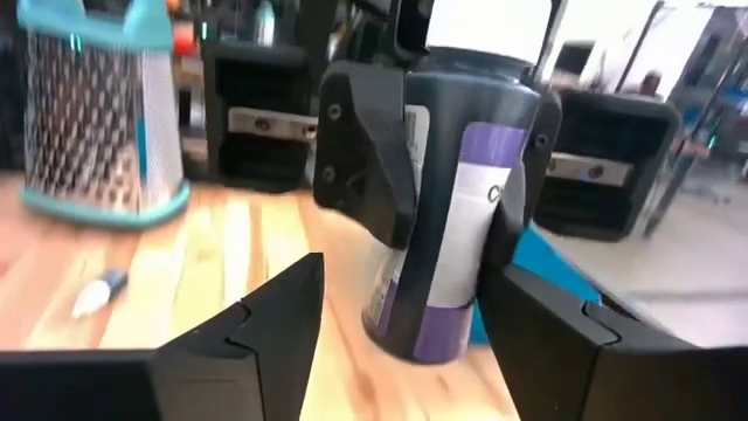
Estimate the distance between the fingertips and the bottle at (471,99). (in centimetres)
approx 5.0 cm

